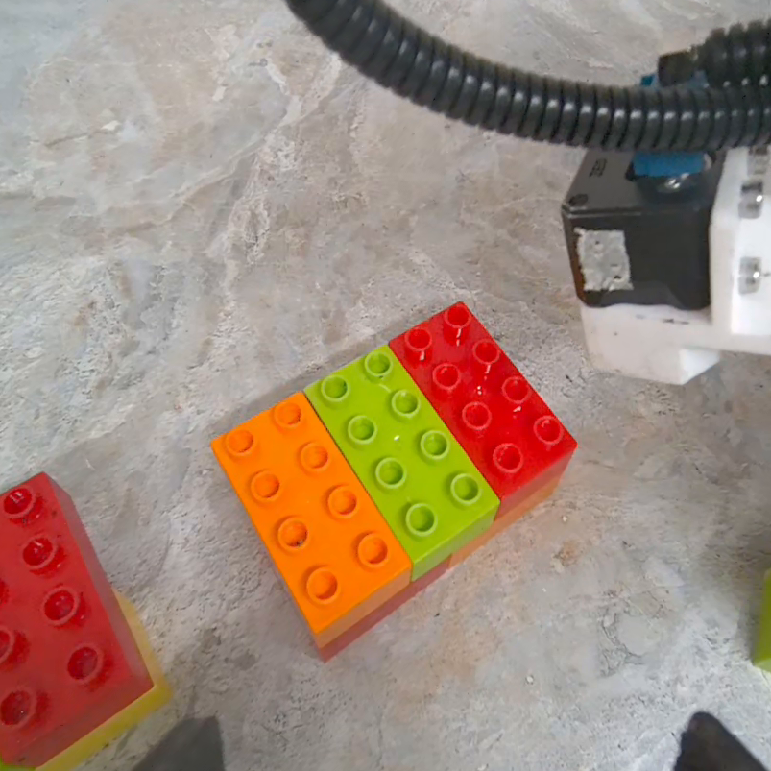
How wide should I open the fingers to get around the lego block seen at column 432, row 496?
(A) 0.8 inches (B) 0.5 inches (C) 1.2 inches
(C) 1.2 inches
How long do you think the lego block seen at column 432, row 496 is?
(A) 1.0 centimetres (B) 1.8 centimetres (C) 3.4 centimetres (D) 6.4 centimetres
(D) 6.4 centimetres
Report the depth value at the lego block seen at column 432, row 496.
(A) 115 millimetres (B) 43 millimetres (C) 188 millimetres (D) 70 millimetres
(C) 188 millimetres
